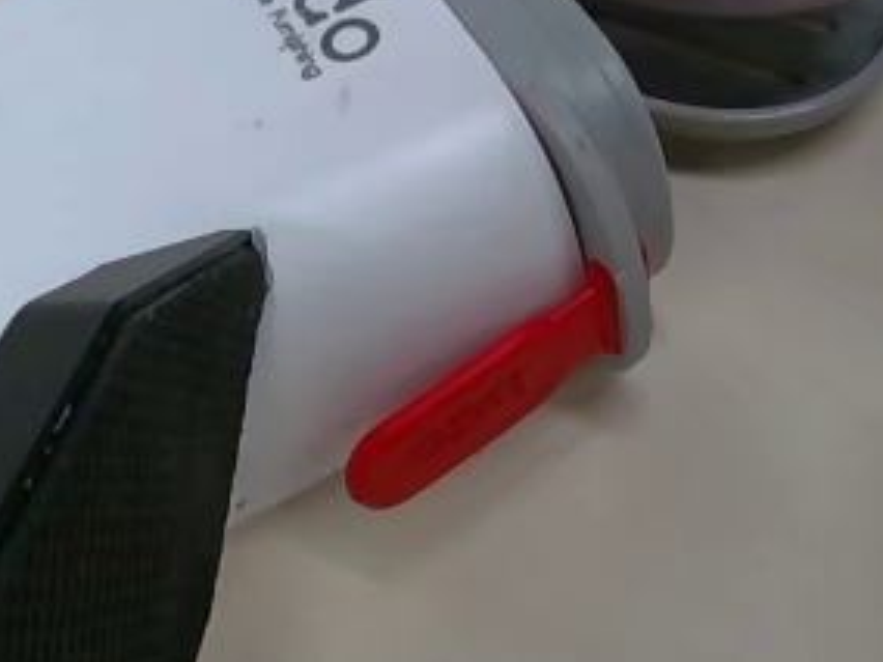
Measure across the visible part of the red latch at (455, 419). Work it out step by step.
Physical span ≈ 3.1 cm
Opposite edges: (353, 496), (617, 299)
Span in pixels = √((617 − 353)² + (496 − 299)²) = 329 px
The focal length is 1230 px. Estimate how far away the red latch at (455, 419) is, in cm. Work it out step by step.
Depth = focal length × physical span / span in pixels = 1230 × 3.1 / 329 = 11.6 cm
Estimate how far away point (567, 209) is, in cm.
11.6
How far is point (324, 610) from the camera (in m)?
0.11
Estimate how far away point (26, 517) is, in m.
0.06
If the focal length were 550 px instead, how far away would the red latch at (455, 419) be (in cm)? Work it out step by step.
Depth = focal length × physical span / span in pixels = 550 × 3.1 / 329 = 5.2 cm
